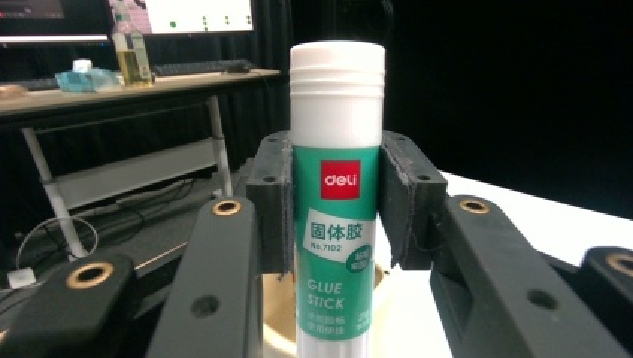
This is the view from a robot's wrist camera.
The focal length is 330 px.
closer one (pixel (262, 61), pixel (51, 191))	pixel (51, 191)
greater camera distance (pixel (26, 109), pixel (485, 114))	pixel (485, 114)
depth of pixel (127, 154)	1.47 m
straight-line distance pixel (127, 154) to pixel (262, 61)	1.05 m
